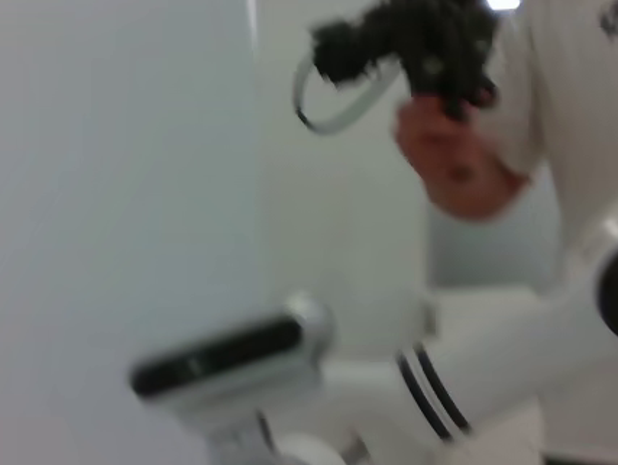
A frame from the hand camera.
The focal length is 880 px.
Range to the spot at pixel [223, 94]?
Maybe 31.7 inches.
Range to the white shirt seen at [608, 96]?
Maybe 38.6 inches.
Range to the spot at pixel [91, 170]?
Maybe 31.0 inches.
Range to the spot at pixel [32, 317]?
Maybe 30.3 inches.
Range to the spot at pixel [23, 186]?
Maybe 30.7 inches.
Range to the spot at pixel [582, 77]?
Maybe 39.5 inches.
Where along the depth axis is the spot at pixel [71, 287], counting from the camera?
30.5 inches or so.
